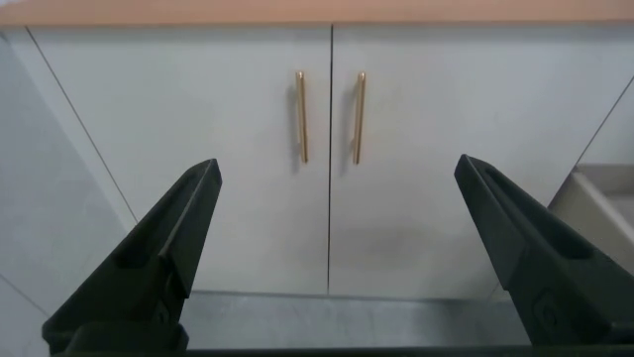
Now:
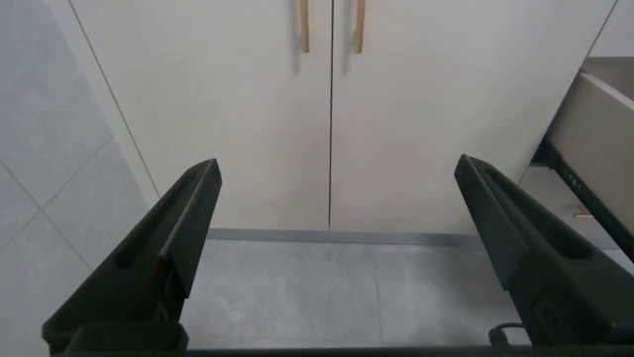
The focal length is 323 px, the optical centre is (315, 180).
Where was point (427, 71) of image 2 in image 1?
[423, 173]
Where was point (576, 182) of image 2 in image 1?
hidden
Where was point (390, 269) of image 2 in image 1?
[388, 325]
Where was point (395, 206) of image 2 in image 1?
[393, 275]
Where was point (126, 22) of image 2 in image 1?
[127, 132]
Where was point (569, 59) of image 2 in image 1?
[561, 164]
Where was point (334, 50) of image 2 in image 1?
[332, 156]
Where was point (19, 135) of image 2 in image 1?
[26, 253]
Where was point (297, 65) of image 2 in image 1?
[296, 167]
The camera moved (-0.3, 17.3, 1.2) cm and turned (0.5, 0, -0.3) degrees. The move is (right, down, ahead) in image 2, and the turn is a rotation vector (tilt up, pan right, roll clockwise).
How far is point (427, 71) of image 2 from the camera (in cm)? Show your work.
Match in image 1: (423, 173)
Lens distortion: small
Without the rotation = (423, 173) rotated by (-0.5, 0, 0.3) degrees = (423, 176)
Parallax in y = 176 - 71 = 105 px
Pixels from centre = 176 - 180 = -4 px
Depth = (focal length · move down - pixels from centre · move ahead) / parallax = (323 · 17.3 - (-4) · 1.2) / 105 = (5587.9 - (-4.8)) / 105 = 5592.7 / 105 = 53.3 cm
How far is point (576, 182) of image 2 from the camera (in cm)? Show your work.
Match in image 1: hidden, so can't triangulate
Depth ≈ 54.2 cm
